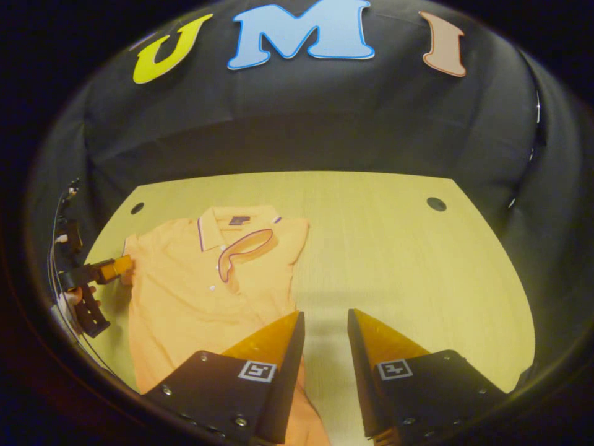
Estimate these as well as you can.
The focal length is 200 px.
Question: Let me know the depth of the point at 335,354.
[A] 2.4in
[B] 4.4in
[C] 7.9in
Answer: C

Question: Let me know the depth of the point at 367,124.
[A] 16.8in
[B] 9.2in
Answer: A

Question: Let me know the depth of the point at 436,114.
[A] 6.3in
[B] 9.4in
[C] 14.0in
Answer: C

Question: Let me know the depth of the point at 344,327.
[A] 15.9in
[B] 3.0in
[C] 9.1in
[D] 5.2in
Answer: C

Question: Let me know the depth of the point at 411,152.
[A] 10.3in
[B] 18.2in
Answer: B

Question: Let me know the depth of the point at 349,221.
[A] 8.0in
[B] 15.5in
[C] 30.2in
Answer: B

